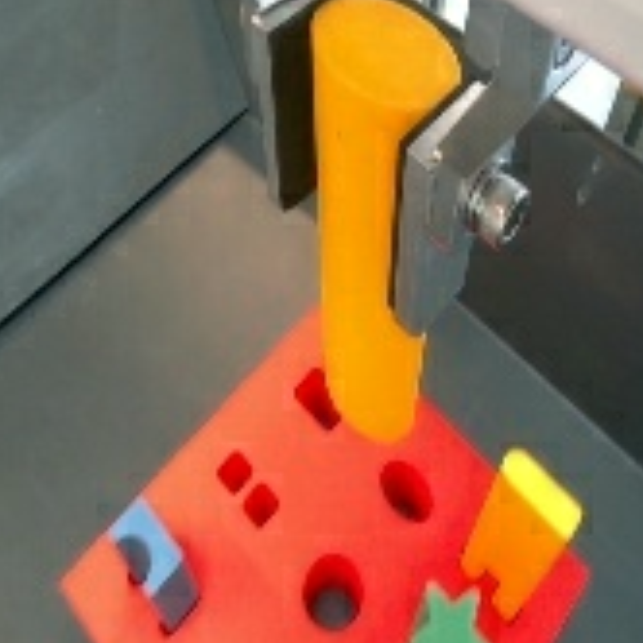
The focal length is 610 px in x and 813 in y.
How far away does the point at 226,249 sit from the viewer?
0.540 metres

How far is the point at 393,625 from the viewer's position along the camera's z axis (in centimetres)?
35.1

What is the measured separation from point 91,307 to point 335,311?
0.399 m

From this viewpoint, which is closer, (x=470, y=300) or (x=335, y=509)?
(x=335, y=509)

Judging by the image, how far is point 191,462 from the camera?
0.397m

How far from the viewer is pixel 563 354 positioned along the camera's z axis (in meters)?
0.456

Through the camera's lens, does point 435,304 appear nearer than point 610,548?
Yes

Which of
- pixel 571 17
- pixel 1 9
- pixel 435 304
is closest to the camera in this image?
pixel 571 17

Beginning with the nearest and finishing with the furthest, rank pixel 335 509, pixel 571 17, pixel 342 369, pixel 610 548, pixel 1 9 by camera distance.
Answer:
pixel 571 17
pixel 342 369
pixel 335 509
pixel 610 548
pixel 1 9

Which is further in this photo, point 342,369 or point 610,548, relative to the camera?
point 610,548

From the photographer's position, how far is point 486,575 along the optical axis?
1.189 feet

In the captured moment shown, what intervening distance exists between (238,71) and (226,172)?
0.084m

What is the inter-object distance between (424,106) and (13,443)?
1.427ft

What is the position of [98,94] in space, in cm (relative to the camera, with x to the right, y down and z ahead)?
(-19.7, -15.1, 54.3)

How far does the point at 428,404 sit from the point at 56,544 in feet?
0.889

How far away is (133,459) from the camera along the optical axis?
45.2cm

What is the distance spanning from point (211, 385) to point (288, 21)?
0.368 meters

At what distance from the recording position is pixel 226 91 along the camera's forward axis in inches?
23.77

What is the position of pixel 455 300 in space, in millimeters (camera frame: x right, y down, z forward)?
(114, -13, 515)

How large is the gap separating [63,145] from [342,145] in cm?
46.6

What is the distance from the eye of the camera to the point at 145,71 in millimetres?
565

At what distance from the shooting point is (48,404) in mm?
472

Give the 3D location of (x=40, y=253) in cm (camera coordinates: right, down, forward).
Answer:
(-23.8, -4.3, 51.7)
